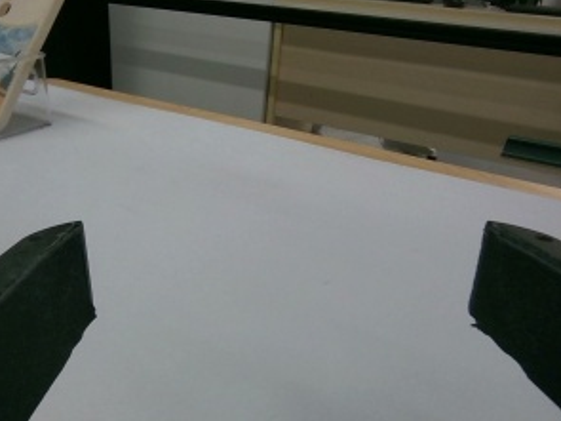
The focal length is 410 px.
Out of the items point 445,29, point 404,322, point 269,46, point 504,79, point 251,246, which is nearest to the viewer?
point 404,322

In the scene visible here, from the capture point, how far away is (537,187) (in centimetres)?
46.1

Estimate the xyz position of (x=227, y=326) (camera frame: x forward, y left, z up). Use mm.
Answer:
(207, 27, -59)

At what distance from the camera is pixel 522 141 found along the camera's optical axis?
1.347 metres

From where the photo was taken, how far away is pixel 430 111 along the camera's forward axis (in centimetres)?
140.5

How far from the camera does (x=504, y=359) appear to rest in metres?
0.213

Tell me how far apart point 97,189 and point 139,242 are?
0.084 meters

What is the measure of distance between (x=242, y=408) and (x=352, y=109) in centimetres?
142.2

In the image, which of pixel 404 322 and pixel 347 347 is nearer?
pixel 347 347

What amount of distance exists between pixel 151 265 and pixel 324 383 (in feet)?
0.393

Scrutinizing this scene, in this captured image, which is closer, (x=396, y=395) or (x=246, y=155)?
(x=396, y=395)

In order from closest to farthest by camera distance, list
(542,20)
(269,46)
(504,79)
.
(542,20) → (504,79) → (269,46)

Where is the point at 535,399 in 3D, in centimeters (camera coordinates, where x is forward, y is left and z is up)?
(19.4, -11.3, -8.4)

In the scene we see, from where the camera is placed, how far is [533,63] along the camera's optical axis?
4.078 ft

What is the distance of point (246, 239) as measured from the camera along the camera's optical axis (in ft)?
0.913

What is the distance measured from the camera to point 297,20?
1.111 meters

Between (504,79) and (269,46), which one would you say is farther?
(269,46)

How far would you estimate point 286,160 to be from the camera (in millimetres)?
408

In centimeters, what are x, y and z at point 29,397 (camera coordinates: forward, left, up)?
(6.3, 4.1, -3.0)

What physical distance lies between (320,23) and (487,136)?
0.671m

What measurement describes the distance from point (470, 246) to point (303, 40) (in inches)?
51.05

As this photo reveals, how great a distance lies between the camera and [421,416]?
0.177 meters

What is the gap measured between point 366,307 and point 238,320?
2.84 inches
